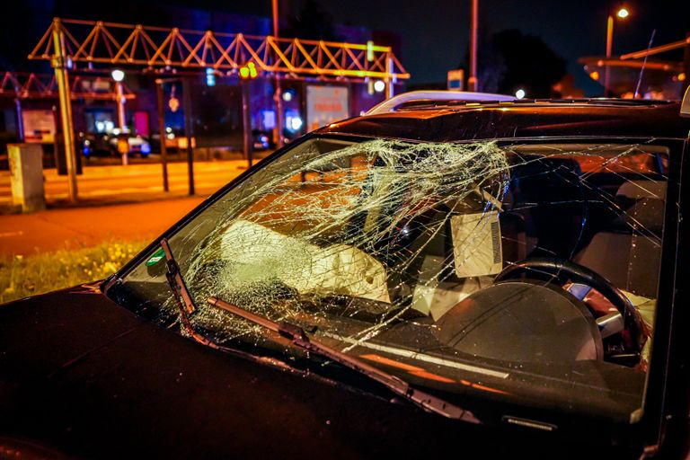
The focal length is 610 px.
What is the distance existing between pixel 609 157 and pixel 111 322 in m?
1.84

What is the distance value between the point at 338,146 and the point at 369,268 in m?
0.56

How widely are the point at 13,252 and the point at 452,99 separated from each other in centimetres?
700

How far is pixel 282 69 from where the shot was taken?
80.8ft

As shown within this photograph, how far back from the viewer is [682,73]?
6918 mm

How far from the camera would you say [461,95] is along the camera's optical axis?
8.79ft

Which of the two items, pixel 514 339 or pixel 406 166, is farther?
pixel 406 166

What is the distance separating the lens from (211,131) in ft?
47.3

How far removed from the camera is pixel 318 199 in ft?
8.60

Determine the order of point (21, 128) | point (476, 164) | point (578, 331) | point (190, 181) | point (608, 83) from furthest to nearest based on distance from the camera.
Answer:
1. point (21, 128)
2. point (190, 181)
3. point (608, 83)
4. point (476, 164)
5. point (578, 331)

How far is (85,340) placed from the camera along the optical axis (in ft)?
6.28

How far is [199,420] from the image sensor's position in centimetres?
145

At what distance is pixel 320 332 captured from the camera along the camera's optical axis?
6.37 feet

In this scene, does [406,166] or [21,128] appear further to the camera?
[21,128]

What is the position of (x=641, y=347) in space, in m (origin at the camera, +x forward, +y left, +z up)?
(2.06, -1.00, -0.40)

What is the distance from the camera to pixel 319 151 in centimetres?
262

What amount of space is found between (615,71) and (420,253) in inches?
194

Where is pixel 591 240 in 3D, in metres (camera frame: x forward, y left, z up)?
(2.91, -1.18, -0.05)

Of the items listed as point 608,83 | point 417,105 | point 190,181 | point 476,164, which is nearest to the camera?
point 476,164

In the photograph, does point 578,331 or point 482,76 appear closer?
point 578,331

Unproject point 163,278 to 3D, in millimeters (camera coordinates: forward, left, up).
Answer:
(2385, 711, -192)

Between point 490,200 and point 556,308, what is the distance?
66 centimetres

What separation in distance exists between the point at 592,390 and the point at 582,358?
9.0 inches
